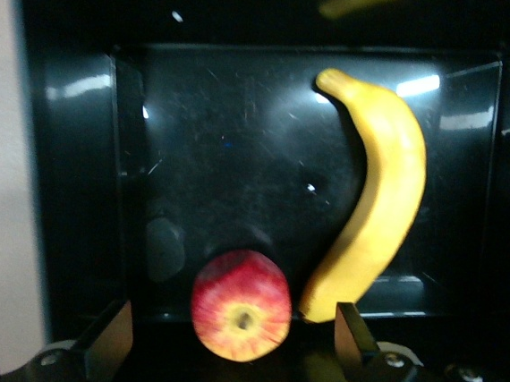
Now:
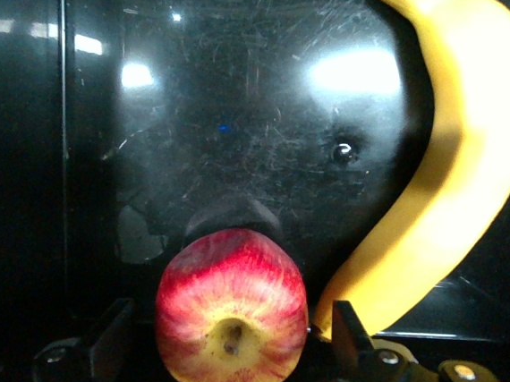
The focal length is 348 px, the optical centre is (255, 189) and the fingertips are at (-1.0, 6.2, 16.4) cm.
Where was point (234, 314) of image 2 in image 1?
[243, 304]
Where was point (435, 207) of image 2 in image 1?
[369, 227]
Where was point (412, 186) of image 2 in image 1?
[356, 212]
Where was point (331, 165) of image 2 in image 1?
[302, 199]
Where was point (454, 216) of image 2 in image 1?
[381, 231]
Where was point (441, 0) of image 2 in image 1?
[358, 92]
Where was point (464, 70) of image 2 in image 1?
[378, 137]
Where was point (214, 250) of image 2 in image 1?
[227, 266]
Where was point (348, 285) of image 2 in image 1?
[318, 281]
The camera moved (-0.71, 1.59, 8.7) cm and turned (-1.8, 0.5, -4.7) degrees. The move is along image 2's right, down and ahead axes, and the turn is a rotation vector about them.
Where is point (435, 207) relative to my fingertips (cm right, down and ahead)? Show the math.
Match in image 1: (369, 227)
Lens distortion: small
Corrected for the turn = (369, 227) rotated by (1.8, -0.5, 4.7) degrees = (362, 225)
Shift in x = 362 - 435 = -73 px
Pixels from centre = 362 - 255 = 107 px
Depth = (focal length * move right - pixels from centre * move ahead) / shift = (348 * (-0.71) - 107 * 8.7) / (-73) = (-247.08 - 930.9) / (-73) = -1177.98 / (-73) = 16.1 cm
Right of the camera = (x - centre x) * depth / focal length = (435 - 255) * 16.1 / 348 = 8.3 cm
Down from the camera = (y - centre y) * depth / focal length = (207 - 189) * 16.1 / 348 = 0.8 cm
From the fingertips = (right, down, depth) - fingertips = (8.3, 0.8, 16.1) - (-1.0, 6.2, 16.4) = (9.3, -5.4, -0.3) cm
Between the fingers? no
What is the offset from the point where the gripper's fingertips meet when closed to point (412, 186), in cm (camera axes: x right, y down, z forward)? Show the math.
Match in image 1: (356, 212)
Lens distortion: small
Corrected for the turn = (356, 212) rotated by (1.8, -0.5, 4.7) degrees = (351, 209)
Shift in x = 351 - 412 = -61 px
Pixels from centre = 351 - 255 = 96 px
Depth = (focal length * move right - pixels from centre * move ahead) / shift = (348 * (-0.71) - 96 * 8.7) / (-61) = (-247.08 - 835.2) / (-61) = -1082.28 / (-61) = 17.7 cm
Right of the camera = (x - centre x) * depth / focal length = (412 - 255) * 17.7 / 348 = 8.0 cm
Down from the camera = (y - centre y) * depth / focal length = (186 - 189) * 17.7 / 348 = -0.2 cm
From the fingertips = (right, down, depth) - fingertips = (8.0, -0.2, 17.7) - (-1.0, 6.2, 16.4) = (9.0, -6.4, 1.3) cm
Between the fingers? no
